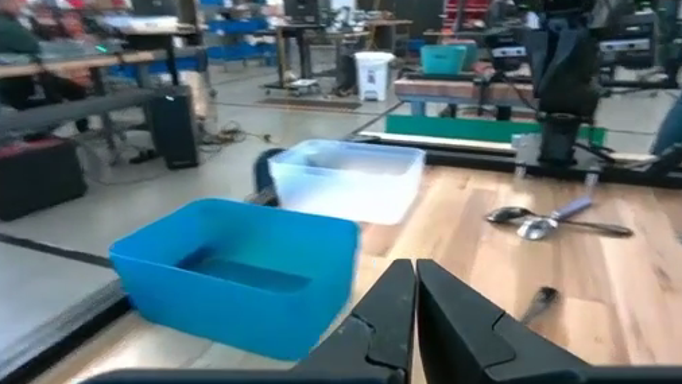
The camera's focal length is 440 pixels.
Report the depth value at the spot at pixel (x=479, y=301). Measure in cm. 7.8
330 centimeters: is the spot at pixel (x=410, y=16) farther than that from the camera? Yes.
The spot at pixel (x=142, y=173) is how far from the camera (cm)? 345.9
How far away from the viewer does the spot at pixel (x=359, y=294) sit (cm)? 41.0
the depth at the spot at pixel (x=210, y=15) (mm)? 5062
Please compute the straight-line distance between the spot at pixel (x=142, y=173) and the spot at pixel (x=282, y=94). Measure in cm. 233.4
